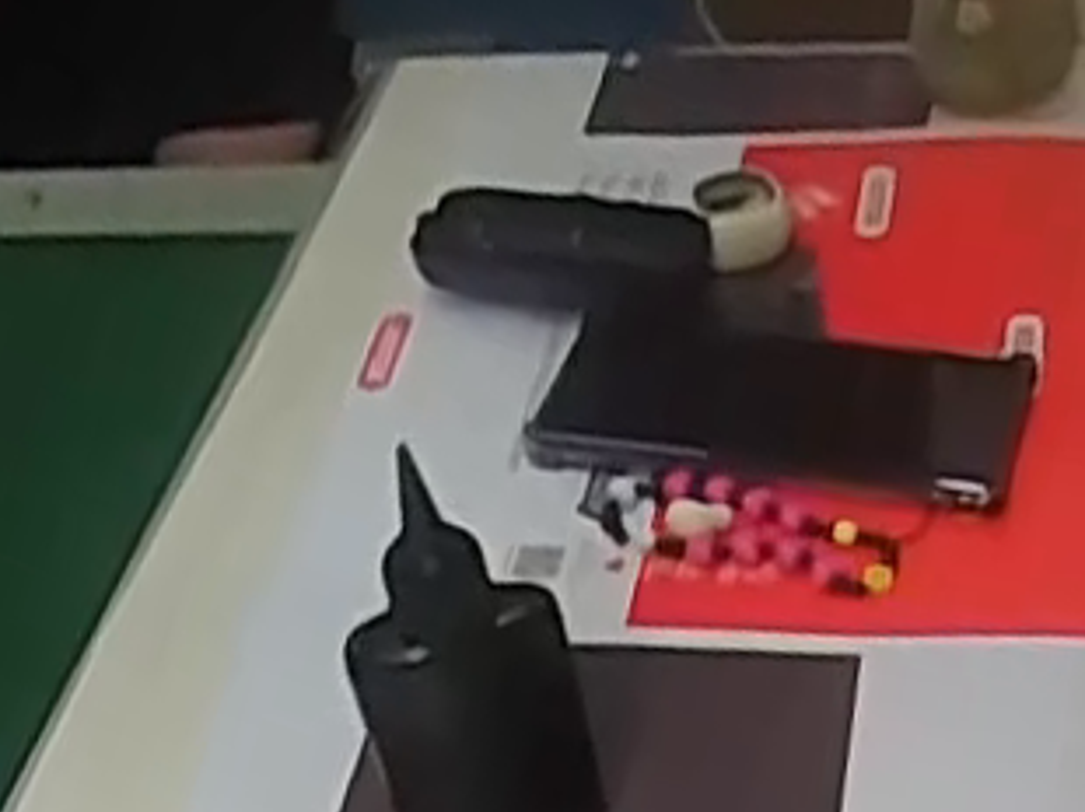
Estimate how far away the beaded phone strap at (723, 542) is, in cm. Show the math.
Edge pixels: (584, 495), (899, 563)
Physical size ≈ 10.4 cm
Size in the image = √((899 − 584)² + (563 − 495)²) = 322 px
Focal length ≈ 1990 px
Distance from the camera = focal length × physical size / size in the image = 1990 × 10.4 / 322 = 64.3 cm
